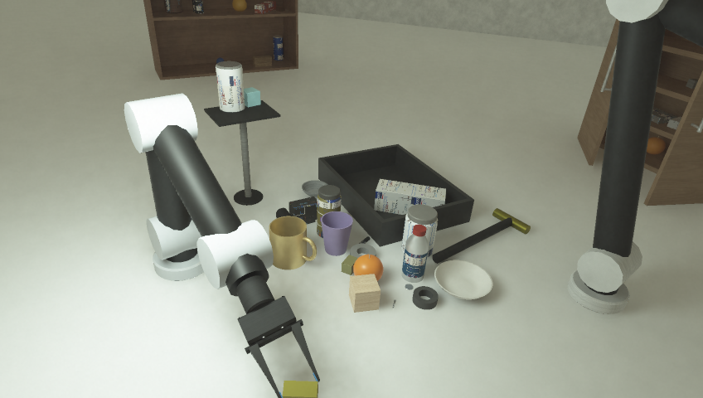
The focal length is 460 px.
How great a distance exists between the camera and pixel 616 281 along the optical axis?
0.980m

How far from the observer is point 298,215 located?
124.6 cm

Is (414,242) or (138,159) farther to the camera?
(138,159)

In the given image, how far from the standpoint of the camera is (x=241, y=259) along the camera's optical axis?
809mm

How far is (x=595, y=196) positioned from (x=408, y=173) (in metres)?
0.609

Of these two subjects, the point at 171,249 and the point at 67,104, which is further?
the point at 67,104

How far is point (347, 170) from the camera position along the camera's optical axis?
1.528 m

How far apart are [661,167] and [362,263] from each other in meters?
1.006

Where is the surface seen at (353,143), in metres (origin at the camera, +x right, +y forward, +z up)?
(0.008, 1.754, 0.210)

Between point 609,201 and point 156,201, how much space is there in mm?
949

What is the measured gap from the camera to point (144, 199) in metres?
1.343

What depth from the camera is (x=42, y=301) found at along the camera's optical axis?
38.52 inches

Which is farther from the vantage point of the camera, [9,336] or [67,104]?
[67,104]

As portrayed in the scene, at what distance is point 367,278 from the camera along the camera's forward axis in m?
1.012

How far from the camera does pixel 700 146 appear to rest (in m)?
1.366

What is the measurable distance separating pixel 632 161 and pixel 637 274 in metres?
0.403

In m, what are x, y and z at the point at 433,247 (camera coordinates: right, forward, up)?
(0.208, 1.176, -0.124)
